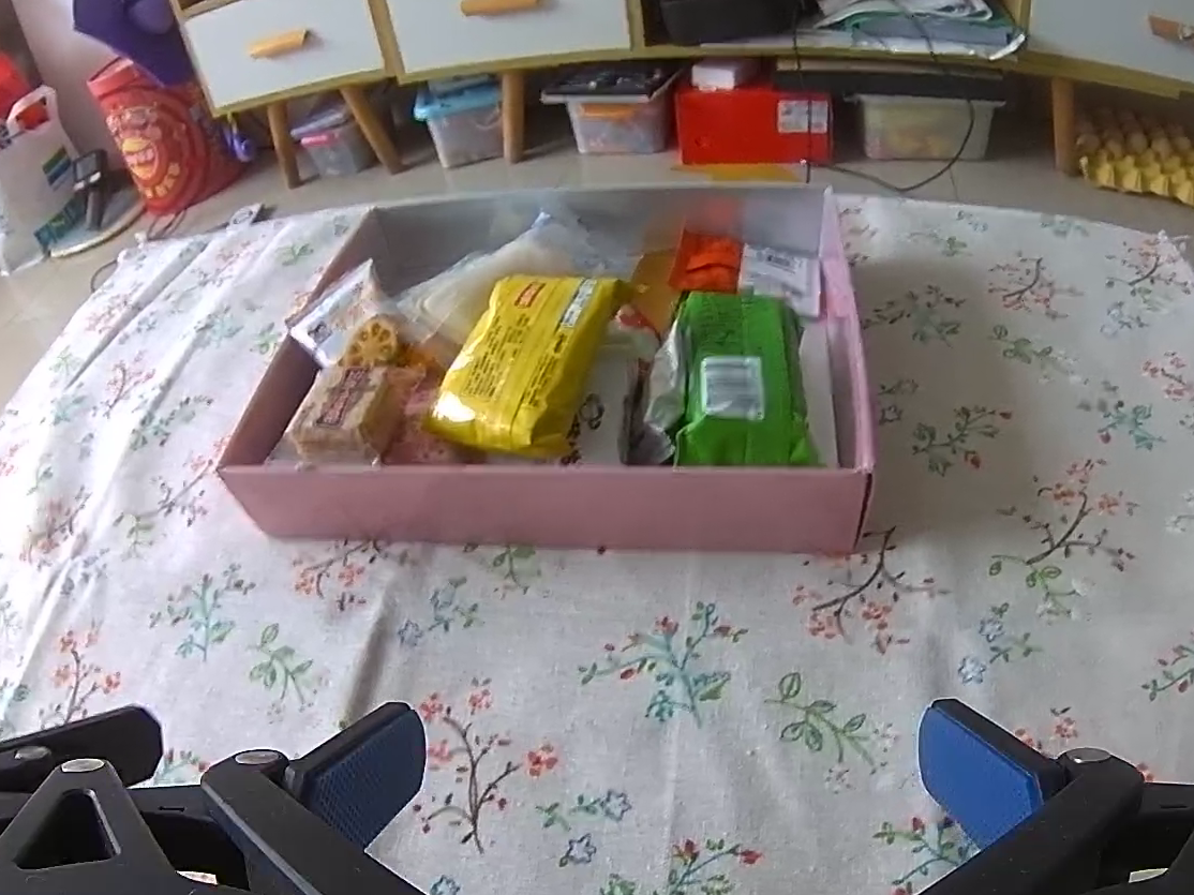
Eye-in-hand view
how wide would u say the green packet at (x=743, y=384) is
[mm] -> 42 mm
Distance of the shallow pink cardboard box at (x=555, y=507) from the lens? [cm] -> 28.0 cm
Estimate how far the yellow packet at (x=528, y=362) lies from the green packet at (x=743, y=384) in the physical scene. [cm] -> 7.7 cm
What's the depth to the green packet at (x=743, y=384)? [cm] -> 28.4 cm
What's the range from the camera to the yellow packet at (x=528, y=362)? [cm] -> 28.1 cm
